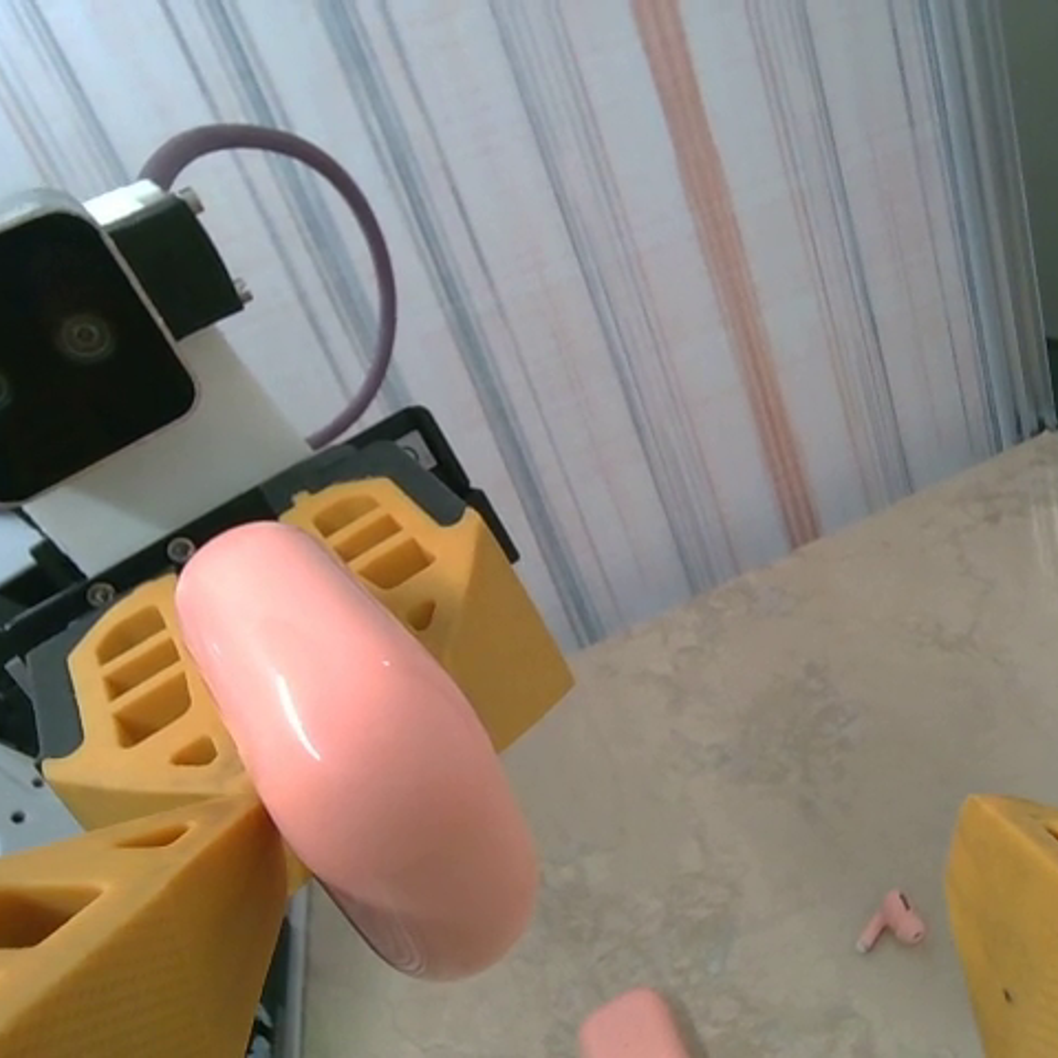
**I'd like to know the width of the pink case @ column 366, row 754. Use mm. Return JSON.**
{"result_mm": 21}

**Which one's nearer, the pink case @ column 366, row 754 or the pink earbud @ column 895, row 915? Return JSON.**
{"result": "pink case"}

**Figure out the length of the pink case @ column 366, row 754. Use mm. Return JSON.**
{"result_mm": 60}

